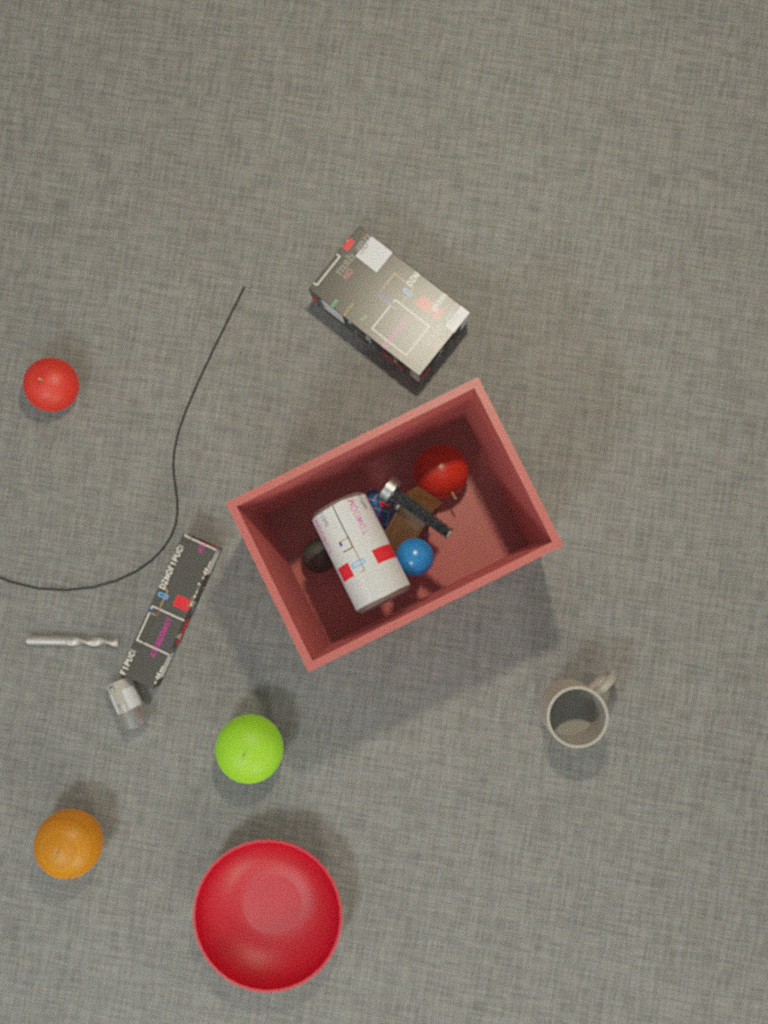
| the bowl at (267, 915) distance to camera | 1.30 m. |
| the mug at (576, 710) z distance from camera | 1.31 m. |
| the point at (329, 441) camera depth | 1.33 m. |
